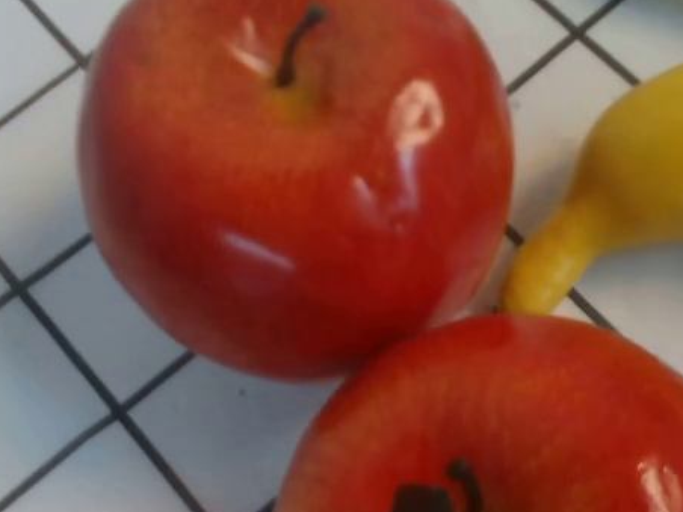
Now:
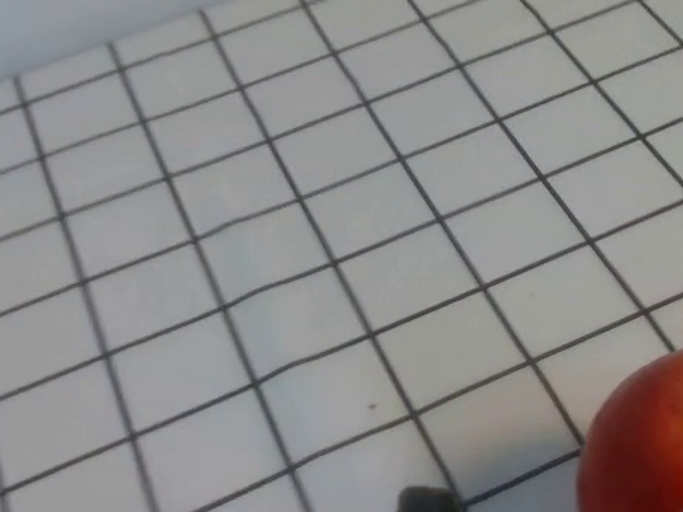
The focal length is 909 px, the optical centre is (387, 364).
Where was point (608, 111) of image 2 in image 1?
out of view
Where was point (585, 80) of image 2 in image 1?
out of view
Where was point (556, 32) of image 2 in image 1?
out of view
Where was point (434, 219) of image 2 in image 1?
out of view
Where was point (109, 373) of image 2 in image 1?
out of view
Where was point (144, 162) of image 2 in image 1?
out of view
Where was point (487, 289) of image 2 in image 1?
out of view
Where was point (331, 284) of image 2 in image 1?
out of view
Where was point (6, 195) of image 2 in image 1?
out of view
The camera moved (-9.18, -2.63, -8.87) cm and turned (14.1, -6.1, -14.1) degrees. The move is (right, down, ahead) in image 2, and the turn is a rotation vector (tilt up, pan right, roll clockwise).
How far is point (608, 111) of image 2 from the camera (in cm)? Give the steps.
Match in image 1: out of view, so can't triangulate
Depth ≈ 39.7 cm
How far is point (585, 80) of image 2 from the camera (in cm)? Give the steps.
Match in image 1: out of view, so can't triangulate
Depth ≈ 40.8 cm
